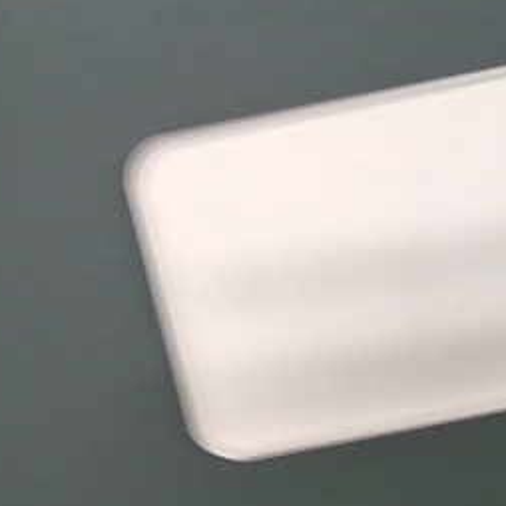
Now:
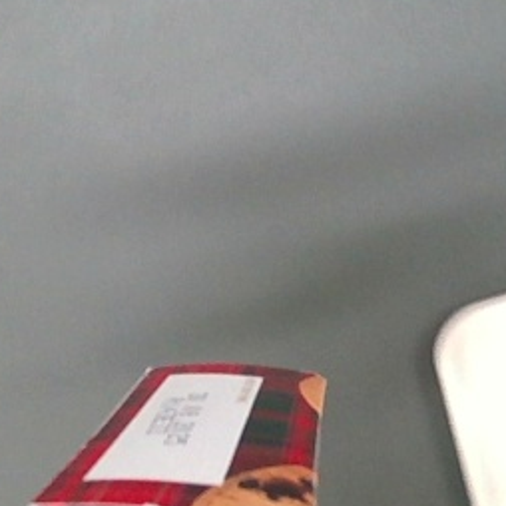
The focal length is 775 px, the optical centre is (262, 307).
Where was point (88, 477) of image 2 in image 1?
out of view
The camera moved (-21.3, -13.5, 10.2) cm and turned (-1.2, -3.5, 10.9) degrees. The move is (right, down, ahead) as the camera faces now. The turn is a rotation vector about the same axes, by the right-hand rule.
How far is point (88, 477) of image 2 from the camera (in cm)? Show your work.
Match in image 1: out of view, so can't triangulate
Estimated depth ~ 10.8 cm
